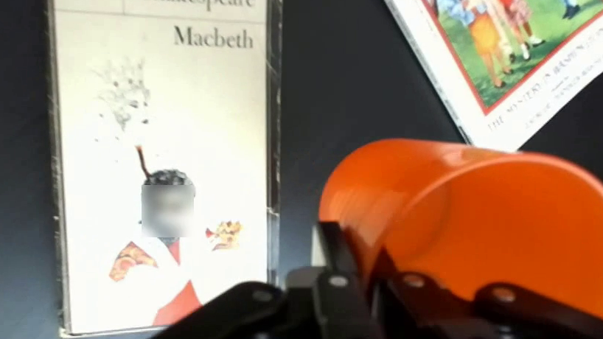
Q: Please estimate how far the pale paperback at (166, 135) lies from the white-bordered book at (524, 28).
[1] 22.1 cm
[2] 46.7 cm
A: 1
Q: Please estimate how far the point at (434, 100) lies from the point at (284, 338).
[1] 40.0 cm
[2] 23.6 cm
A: 2
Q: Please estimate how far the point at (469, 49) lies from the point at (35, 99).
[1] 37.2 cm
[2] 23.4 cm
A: 2
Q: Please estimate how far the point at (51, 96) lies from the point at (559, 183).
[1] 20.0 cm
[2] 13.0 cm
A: 1
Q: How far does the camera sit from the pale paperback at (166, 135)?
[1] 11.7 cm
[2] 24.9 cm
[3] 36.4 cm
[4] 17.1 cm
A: 2
